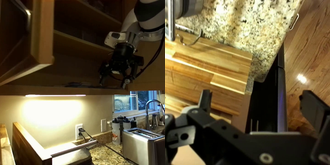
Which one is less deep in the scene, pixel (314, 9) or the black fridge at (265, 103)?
The black fridge at (265, 103).
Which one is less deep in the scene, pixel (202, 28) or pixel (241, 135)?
Pixel (241, 135).
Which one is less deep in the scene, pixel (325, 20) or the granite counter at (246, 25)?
The granite counter at (246, 25).
